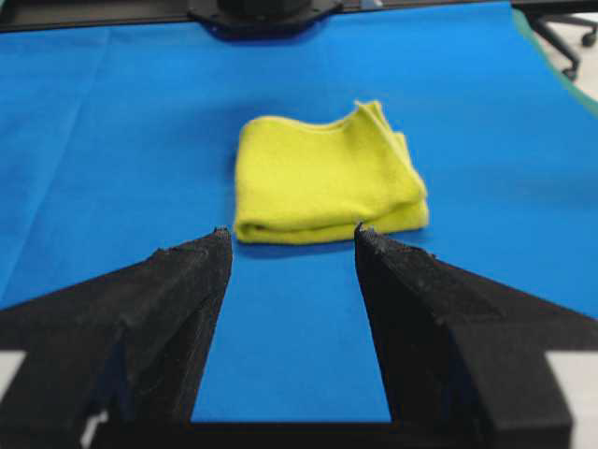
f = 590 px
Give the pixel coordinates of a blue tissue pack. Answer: Blue tissue pack not found
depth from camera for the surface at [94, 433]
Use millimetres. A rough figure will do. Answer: 84 mm
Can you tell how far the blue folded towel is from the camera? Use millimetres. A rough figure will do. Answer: No blue folded towel visible
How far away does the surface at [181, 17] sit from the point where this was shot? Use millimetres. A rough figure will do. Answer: 823 mm
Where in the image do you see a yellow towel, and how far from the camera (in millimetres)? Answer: [322, 179], 485 mm
